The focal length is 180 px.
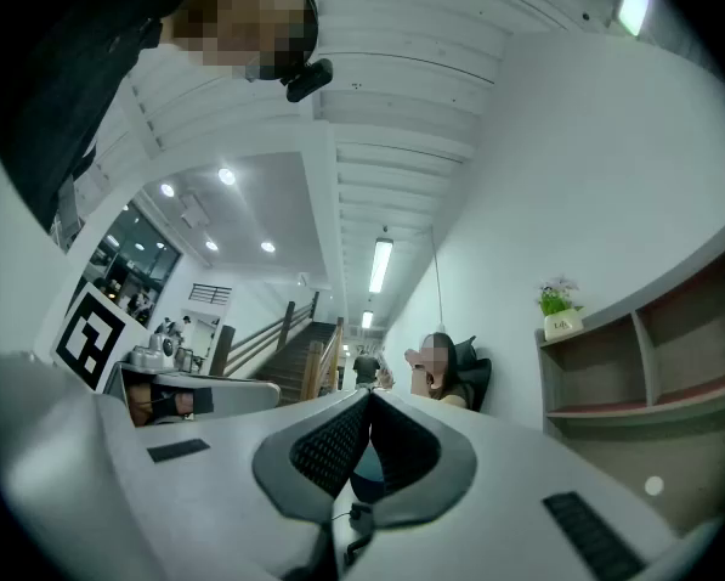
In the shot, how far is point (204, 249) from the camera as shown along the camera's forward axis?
2.933 meters

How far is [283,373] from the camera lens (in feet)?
10.290

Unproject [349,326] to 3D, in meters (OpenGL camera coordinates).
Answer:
(-0.365, -0.970, -4.887)

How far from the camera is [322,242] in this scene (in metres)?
2.463

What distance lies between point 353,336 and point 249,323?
2530 millimetres

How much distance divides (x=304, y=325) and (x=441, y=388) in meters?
4.035

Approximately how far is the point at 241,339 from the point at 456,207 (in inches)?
141.74

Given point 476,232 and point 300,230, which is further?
point 300,230

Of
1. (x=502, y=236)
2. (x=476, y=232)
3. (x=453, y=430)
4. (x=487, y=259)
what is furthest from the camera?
(x=476, y=232)

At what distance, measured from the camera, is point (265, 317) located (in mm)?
3574

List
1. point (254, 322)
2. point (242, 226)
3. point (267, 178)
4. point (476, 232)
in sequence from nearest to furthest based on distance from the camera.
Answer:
1. point (476, 232)
2. point (267, 178)
3. point (242, 226)
4. point (254, 322)

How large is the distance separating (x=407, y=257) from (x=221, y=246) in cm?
323.8

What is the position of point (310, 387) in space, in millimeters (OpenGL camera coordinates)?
(-667, -1210, -2108)

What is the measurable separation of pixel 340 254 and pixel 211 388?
2.671 meters

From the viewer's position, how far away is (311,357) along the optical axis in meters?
2.233

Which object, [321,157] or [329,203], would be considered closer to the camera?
[321,157]

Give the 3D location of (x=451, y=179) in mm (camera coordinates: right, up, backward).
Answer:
(922, 1184, -1644)

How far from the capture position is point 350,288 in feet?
12.430

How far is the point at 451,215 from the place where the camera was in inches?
64.36

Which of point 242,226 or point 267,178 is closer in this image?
point 267,178

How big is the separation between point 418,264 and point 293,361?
2992mm

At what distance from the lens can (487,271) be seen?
98.1cm

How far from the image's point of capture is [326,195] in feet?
5.875
